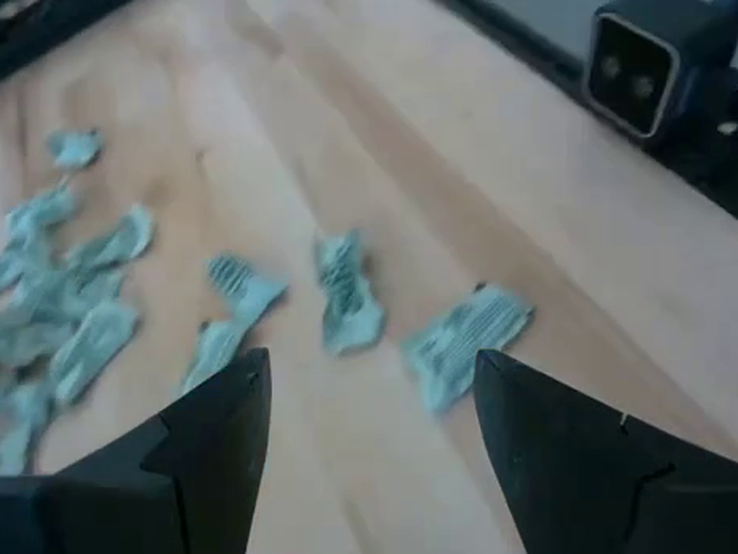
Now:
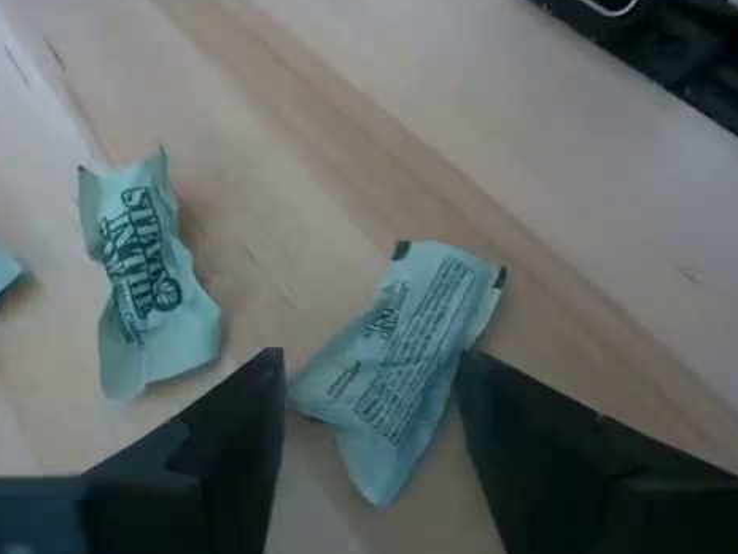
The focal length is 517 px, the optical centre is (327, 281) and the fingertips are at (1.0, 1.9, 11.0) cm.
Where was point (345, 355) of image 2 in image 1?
[432, 336]
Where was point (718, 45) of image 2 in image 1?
[728, 155]
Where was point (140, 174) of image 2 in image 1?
[345, 241]
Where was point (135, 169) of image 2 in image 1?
[342, 238]
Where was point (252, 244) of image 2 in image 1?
[401, 279]
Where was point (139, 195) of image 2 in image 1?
[343, 252]
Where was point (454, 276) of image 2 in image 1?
[501, 305]
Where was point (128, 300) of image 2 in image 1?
[336, 306]
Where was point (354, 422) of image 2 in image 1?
[428, 371]
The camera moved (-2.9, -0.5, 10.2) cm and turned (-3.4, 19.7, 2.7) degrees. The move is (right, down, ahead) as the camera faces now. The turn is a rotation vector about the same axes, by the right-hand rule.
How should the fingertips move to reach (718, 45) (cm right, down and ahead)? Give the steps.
Match in image 1: (728, 155)
Lens distortion: small
Without the rotation = (728, 155) rotated by (3.4, -19.7, -2.7) degrees = (494, 134)
Parallax in x = 494 − 718 = -224 px
Pixels from centre = 494 − 327 = 167 px
Depth = (focal length × move right − pixels from centre × move ahead) / parallax = (517 × (-2.9) − 167 × 10.2) / (-224) = (-1499.3 − 1703.4) / (-224) = -3202.7 / (-224) = 14.3 cm
Right of the camera ≈ 11.0 cm
Down from the camera ≈ -6.6 cm
From the fingertips = (right, down, depth) − fingertips = (11.0, -6.6, 14.3) − (1.0, 1.9, 11.0) = (10.0, -8.5, 3.3) cm
Between the fingers? no
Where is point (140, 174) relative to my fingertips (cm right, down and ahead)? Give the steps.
Match in image 1: (345, 241)
Lens distortion: small
Without the rotation = (345, 241) rotated by (3.4, -19.7, -2.7) degrees = (159, 210)
Parallax in y = 210 − 174 = 36 px
Pixels from centre = 210 − 281 = -71 px
Depth = (focal length × move down − pixels from centre × move ahead) / parallax = (517 × (-0.5) − (-71) × 10.2) / 36 = (-258.5 − (-724.2)) / 36 = 465.7 / 36 = 12.9 cm
Right of the camera = (x − centre x) × depth / focal length = (140 − 327) × 12.9 / 517 = -4.7 cm
Down from the camera = (y − centre y) × depth / focal length = (174 − 281) × 12.9 / 517 = -2.7 cm
From the fingertips = (right, down, depth) − fingertips = (-4.7, -2.7, 12.9) − (1.0, 1.9, 11.0) = (-5.7, -4.6, 1.9) cm
Between the fingers? no
